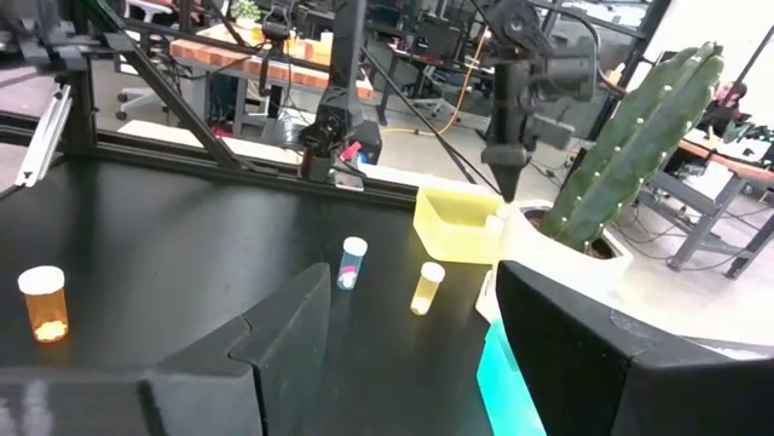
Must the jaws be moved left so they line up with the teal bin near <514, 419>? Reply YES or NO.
NO.
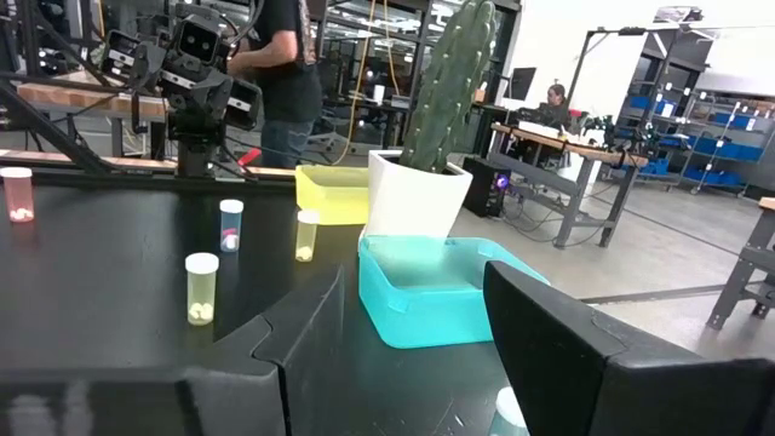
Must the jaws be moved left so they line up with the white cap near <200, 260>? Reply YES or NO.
YES.
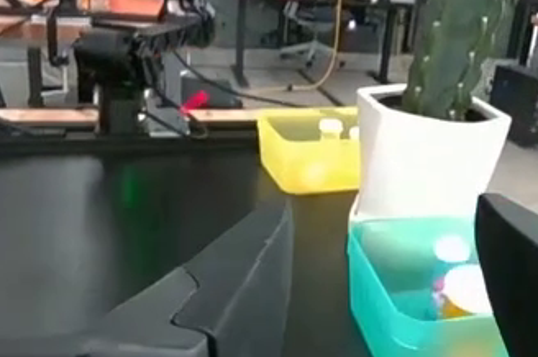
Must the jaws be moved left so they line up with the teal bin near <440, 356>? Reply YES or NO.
NO.
